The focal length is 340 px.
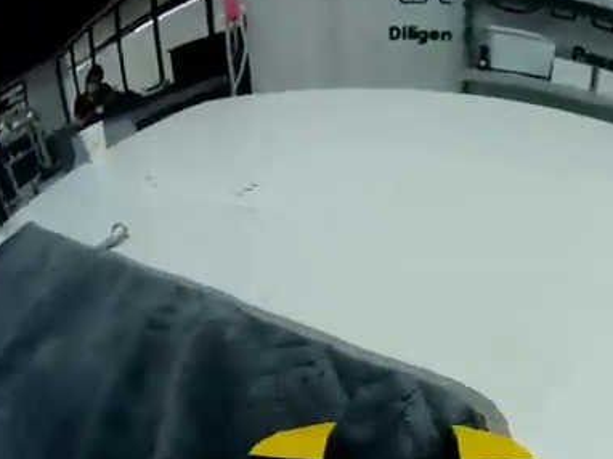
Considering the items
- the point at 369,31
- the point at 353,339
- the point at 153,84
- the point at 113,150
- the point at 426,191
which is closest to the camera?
the point at 353,339

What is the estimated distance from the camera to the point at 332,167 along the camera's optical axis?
36.3 cm

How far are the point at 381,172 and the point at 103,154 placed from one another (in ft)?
2.44

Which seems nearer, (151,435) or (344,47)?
(151,435)

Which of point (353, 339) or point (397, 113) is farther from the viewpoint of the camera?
point (397, 113)

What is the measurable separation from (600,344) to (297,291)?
179 mm

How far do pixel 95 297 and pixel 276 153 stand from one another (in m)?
0.29

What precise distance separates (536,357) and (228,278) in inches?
7.56

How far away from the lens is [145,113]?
6.723 ft

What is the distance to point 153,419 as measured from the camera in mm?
132

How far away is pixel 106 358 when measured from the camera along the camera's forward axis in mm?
172

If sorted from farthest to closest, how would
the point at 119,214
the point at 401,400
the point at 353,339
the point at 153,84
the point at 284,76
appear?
the point at 153,84 → the point at 284,76 → the point at 119,214 → the point at 353,339 → the point at 401,400

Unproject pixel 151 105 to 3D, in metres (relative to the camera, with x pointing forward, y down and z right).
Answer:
(2.080, -0.872, -1.106)

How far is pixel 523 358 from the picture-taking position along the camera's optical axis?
129 mm

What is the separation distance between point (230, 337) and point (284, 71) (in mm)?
2704

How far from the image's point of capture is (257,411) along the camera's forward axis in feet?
0.42

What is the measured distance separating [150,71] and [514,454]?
16.718 ft

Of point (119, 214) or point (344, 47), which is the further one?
point (344, 47)

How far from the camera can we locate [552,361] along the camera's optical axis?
12.2 centimetres

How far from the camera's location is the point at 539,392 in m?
0.11

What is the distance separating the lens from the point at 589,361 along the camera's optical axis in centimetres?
11.4

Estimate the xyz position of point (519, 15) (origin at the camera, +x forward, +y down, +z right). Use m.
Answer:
(1.599, -1.507, 1.278)

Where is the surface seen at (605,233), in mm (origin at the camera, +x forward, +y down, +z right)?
(197, -5, 240)
